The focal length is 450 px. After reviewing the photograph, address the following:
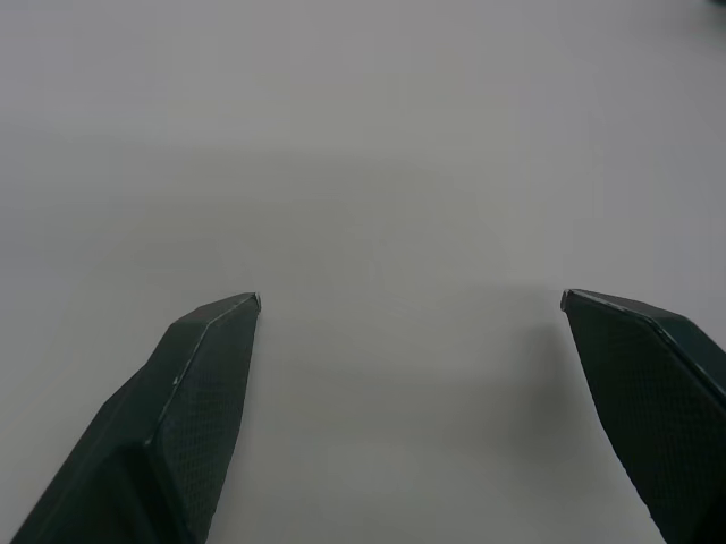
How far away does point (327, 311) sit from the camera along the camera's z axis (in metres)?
0.104

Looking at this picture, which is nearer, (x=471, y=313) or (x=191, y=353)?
(x=191, y=353)

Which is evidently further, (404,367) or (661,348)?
(404,367)

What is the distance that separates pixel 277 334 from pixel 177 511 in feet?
0.148

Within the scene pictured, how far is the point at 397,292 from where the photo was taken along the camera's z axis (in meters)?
0.106

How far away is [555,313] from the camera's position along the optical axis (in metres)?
0.103

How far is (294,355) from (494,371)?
0.144ft

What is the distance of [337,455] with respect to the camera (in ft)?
0.294

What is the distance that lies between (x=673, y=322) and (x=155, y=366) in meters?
0.080

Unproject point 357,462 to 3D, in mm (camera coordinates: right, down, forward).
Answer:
(-1, 38, 89)

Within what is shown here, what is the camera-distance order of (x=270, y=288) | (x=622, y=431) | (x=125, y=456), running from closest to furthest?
(x=125, y=456) → (x=622, y=431) → (x=270, y=288)

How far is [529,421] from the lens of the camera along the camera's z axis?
3.61 inches

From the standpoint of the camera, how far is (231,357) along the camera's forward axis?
3.23 inches

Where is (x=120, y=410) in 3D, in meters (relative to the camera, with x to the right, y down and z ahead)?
(-0.032, 0.018, 0.059)

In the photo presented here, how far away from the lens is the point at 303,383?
96mm

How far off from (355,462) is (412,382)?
0.020 meters

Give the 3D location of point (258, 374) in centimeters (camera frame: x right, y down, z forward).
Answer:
(-2.3, 2.2, 9.7)

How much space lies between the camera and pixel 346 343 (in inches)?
3.96

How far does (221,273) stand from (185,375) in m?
0.046

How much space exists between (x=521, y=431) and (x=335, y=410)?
0.038 m

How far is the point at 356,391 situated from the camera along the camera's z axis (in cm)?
9.6

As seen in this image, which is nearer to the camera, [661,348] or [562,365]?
[661,348]

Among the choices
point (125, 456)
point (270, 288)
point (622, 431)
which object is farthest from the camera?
point (270, 288)
